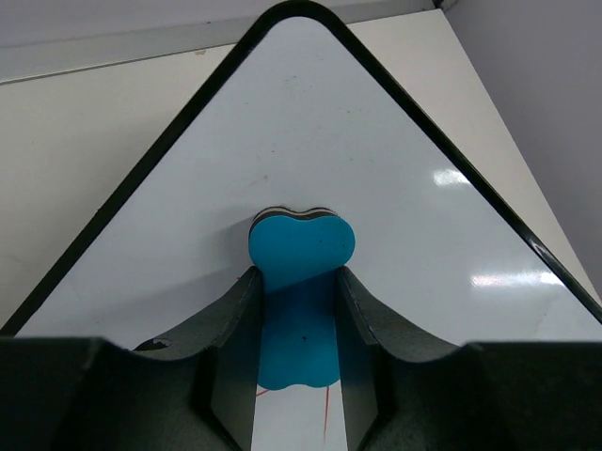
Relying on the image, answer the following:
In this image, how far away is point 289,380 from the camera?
0.472 ft

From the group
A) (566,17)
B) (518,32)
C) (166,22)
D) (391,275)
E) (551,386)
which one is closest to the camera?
(551,386)

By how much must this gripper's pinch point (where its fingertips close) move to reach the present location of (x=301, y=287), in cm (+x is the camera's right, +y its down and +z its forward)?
(0.1, 0.4, -1.1)

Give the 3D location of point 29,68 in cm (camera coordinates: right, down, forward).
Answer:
(-16.8, -10.0, 22.4)

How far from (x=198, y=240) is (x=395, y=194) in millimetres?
84

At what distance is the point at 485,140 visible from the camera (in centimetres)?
48.2

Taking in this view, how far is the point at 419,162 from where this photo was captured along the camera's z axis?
0.505ft

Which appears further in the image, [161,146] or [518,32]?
[518,32]

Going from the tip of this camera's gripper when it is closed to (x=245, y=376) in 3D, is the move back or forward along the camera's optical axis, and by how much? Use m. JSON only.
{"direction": "back", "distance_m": 0.057}

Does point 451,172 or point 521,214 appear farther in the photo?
point 521,214

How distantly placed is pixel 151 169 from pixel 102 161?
0.107 metres

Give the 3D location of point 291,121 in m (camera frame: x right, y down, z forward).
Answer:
(-0.004, -0.043, 0.143)

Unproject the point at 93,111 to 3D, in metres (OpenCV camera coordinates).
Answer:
(-0.133, -0.076, 0.232)

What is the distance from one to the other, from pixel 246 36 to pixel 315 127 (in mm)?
41

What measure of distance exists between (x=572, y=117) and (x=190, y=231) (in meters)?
0.575

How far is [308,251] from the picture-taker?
5.34 inches

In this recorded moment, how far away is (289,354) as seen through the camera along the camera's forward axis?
0.143 m

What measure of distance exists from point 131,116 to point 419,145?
191mm

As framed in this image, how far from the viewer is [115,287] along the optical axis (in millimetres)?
148

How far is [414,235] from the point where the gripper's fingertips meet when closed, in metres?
0.054

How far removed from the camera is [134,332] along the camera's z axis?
0.153 meters

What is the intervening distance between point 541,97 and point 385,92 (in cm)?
50.6

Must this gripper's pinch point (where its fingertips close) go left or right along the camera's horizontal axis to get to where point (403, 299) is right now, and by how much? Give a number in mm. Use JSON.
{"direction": "right", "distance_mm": 47}

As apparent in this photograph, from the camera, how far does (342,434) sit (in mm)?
179

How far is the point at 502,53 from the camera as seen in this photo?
0.529 m

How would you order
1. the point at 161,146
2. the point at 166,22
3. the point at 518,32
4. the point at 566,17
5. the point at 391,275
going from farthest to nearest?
the point at 518,32 → the point at 566,17 → the point at 166,22 → the point at 391,275 → the point at 161,146

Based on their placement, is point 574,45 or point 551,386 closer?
point 551,386
